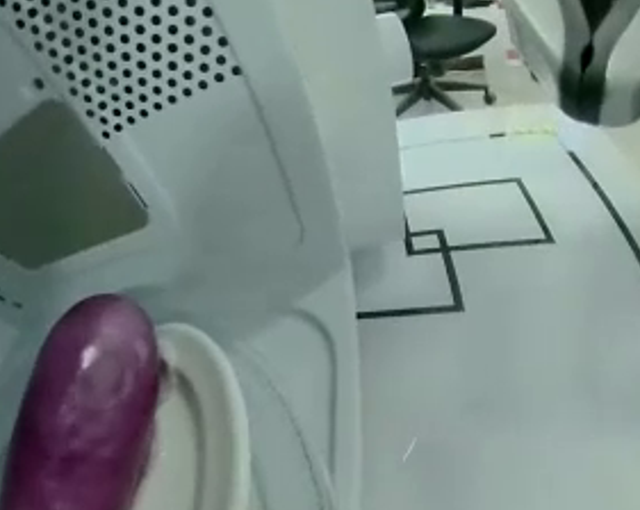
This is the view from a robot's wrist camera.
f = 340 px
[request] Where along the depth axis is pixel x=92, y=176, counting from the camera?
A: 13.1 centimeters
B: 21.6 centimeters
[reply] A: 13.1 centimeters
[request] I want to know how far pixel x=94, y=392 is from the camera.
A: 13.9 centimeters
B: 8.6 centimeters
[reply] B: 8.6 centimeters
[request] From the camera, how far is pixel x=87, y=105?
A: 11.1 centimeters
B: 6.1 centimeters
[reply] A: 11.1 centimeters
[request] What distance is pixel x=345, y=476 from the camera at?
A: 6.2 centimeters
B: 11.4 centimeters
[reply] B: 11.4 centimeters
